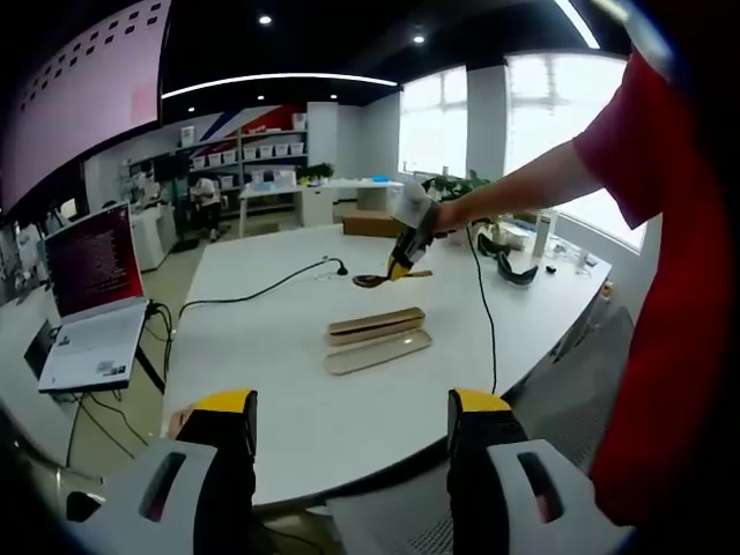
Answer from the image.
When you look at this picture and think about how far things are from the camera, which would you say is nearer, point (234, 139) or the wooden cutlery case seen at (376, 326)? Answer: The wooden cutlery case seen at (376, 326).
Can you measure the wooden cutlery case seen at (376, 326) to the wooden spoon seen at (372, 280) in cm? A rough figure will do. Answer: 13 cm.
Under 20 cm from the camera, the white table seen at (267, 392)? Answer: No.
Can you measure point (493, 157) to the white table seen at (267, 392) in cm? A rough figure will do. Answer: 319 cm.
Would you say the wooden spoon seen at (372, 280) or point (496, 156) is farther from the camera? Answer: Point (496, 156).
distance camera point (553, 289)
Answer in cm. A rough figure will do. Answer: 74 cm.
